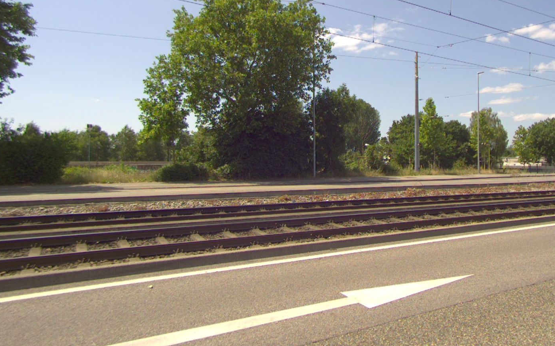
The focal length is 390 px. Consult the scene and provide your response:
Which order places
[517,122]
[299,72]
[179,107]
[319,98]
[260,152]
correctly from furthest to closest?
[517,122]
[319,98]
[260,152]
[299,72]
[179,107]

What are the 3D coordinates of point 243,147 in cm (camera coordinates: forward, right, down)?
(2816, -238, -176)

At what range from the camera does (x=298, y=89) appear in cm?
3168

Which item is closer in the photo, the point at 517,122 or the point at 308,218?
the point at 308,218

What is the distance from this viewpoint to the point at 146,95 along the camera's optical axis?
83.6 ft

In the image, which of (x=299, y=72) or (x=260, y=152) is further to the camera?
(x=260, y=152)

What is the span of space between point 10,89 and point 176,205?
52.8ft

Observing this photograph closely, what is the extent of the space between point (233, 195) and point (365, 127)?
24.4m

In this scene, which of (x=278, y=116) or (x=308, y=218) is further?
(x=278, y=116)

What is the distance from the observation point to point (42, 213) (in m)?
9.62

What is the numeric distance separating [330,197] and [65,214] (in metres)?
8.48

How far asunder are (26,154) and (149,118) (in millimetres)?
6657

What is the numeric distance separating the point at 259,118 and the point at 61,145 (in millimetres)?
12645

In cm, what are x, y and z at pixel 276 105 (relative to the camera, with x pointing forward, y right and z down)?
(2892, -2, -486)

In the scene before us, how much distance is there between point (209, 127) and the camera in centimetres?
2996

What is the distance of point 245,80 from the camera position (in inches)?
1015

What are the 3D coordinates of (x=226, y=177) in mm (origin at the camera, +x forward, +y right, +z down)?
(27120, -3518, 261)

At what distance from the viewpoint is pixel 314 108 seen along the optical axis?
110 feet

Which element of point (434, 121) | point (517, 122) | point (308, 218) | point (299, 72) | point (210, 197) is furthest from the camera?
point (517, 122)

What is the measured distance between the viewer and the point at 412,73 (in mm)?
39329

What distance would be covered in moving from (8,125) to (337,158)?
23816 mm

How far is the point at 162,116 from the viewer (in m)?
25.3

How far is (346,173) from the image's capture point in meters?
31.5
